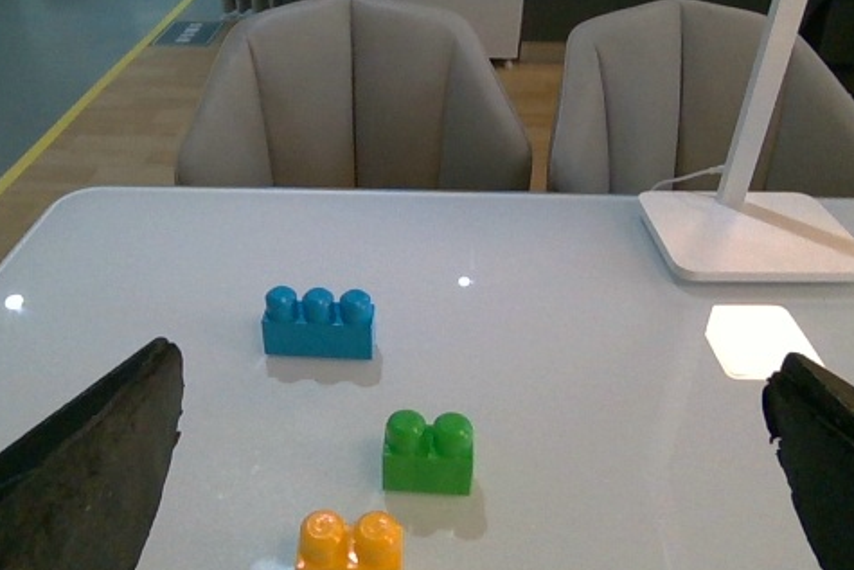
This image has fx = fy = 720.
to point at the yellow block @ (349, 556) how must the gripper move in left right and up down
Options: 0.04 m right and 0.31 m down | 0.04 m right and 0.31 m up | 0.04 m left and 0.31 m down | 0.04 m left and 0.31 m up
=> 0.04 m left and 0.31 m down
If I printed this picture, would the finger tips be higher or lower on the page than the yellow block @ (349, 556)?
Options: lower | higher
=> higher
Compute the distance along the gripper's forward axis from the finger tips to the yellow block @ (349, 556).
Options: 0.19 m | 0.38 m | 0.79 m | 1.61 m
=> 0.19 m
